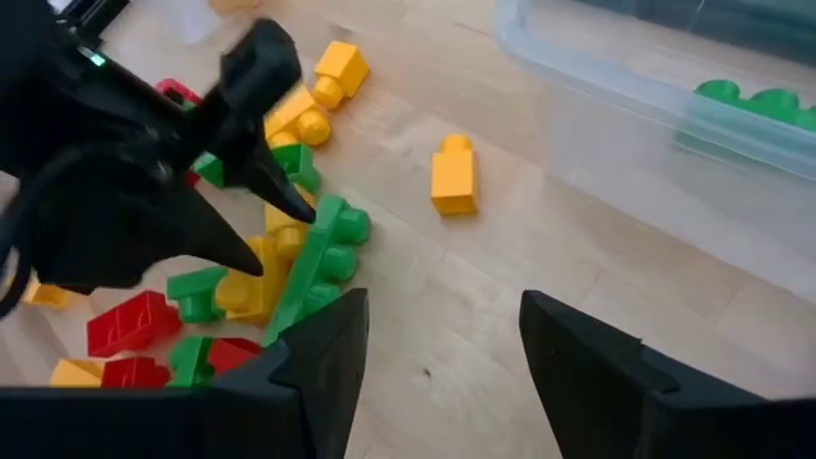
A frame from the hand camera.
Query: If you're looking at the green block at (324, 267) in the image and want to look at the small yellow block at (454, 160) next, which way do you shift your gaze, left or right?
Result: Right
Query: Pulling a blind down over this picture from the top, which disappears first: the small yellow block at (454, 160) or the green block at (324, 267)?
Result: The small yellow block
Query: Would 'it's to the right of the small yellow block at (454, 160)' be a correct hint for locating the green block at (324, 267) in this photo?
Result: No
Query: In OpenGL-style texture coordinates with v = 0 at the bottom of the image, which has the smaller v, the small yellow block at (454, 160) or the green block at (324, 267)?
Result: The green block
